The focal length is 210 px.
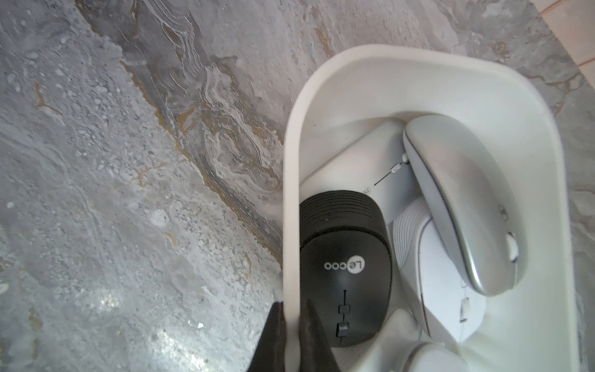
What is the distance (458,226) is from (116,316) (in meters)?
0.204

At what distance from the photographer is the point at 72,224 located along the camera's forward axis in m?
0.122

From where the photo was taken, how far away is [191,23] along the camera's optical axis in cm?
14.2

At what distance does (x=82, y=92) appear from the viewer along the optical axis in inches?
4.96

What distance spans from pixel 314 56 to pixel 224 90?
73 millimetres

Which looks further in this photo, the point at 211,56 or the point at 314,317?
the point at 211,56

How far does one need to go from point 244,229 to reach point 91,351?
107 millimetres

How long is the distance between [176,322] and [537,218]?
0.235 meters

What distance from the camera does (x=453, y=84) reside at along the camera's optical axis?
11.6cm

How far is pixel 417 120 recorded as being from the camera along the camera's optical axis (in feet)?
0.422

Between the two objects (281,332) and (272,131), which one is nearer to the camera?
(281,332)

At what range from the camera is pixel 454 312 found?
0.133 meters

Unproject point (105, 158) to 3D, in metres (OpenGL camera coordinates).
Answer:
(-0.114, 0.018, -0.127)

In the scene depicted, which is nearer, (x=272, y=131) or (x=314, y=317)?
(x=314, y=317)

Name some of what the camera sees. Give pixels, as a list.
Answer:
- storage box [321,78]

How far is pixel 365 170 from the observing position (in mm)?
142

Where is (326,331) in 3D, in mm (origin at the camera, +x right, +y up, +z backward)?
(20, -75, -119)

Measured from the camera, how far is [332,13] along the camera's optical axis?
0.540 feet
